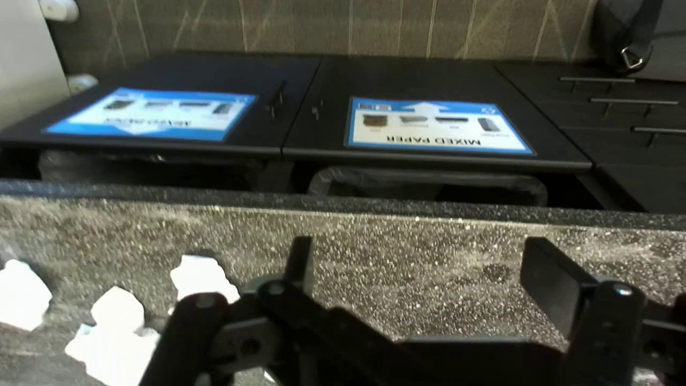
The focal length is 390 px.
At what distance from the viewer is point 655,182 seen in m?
0.51

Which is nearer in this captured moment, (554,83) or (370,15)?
(554,83)

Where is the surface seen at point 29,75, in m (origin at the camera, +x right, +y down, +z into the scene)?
(-0.861, -0.328, 1.074)

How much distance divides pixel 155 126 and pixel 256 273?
33.7 centimetres

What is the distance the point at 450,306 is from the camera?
49.1cm

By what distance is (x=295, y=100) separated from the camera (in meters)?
0.77

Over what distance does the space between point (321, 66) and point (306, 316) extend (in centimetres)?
98.0

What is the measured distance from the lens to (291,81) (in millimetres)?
880

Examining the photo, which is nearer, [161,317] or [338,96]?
[161,317]

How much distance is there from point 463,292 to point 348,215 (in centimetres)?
17.7

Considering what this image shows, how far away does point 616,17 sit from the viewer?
963 millimetres

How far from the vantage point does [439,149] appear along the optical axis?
0.59 metres

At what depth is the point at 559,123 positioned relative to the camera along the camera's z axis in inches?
26.93

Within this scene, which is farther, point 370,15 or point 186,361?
point 370,15

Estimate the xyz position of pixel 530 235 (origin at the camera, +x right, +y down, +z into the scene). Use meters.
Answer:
(0.198, 0.042, 0.421)

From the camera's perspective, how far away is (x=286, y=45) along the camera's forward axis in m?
1.14

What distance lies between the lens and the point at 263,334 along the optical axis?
113mm

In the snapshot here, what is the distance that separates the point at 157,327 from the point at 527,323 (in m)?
0.49

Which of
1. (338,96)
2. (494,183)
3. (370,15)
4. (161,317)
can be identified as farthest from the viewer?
(370,15)

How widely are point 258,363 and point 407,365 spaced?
0.185ft

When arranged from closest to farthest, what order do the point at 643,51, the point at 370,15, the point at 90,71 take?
the point at 643,51
the point at 370,15
the point at 90,71

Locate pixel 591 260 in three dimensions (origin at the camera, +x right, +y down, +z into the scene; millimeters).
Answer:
(277, 73, 441)

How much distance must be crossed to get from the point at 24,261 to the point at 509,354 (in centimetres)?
59.2
